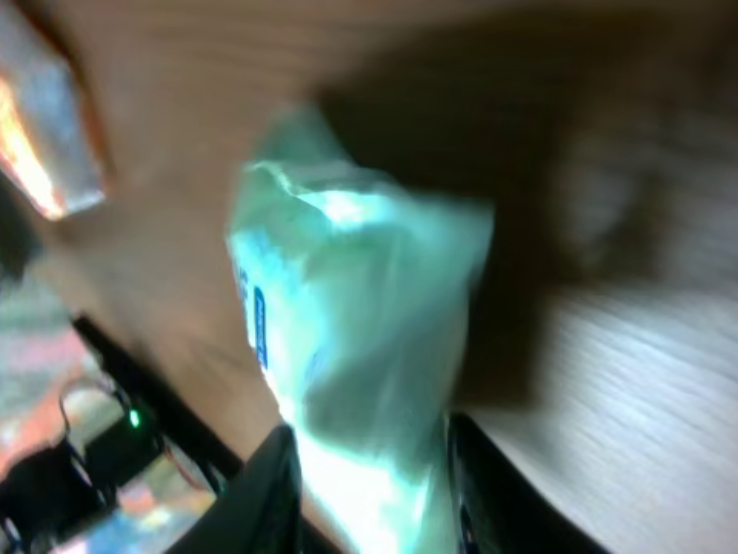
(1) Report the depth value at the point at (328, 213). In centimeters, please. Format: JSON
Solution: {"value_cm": 9.4}
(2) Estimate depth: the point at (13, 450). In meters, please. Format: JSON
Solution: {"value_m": 1.041}
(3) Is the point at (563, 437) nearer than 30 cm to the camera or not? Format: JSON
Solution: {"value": true}
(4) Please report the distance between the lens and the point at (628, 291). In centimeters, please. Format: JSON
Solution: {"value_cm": 8.9}
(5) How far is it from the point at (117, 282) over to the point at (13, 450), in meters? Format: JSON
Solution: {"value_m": 0.947}
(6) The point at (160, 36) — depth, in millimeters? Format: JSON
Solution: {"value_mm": 144}
